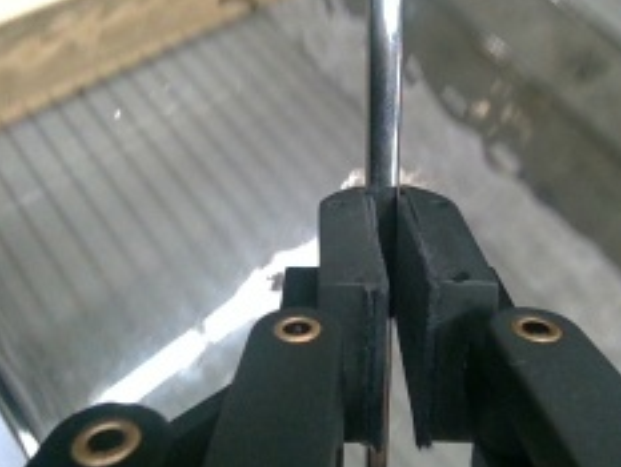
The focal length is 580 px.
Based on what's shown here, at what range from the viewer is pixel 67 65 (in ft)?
0.757

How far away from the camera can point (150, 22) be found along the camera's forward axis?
24.3cm

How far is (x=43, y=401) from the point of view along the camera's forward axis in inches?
7.13

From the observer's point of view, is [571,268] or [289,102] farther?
[289,102]

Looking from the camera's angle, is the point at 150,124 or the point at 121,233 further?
the point at 150,124

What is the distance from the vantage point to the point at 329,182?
22.6 cm

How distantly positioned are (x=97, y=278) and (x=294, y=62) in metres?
0.122

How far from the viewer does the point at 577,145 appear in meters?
0.175

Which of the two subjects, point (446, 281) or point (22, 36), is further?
point (22, 36)

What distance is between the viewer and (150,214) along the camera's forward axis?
0.696 ft

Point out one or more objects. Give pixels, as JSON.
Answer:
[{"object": "thin metal stick", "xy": [382, 28]}]

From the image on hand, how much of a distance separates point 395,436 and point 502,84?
0.384 feet

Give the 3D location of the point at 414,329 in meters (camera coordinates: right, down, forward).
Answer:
(0.015, 0.014, 0.084)

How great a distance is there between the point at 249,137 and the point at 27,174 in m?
0.083

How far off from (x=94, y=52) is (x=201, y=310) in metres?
0.118

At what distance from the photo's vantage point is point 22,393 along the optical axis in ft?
0.597

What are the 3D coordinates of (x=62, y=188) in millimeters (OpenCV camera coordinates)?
(-90, -17, 214)

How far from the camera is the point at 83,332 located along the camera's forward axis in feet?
0.628
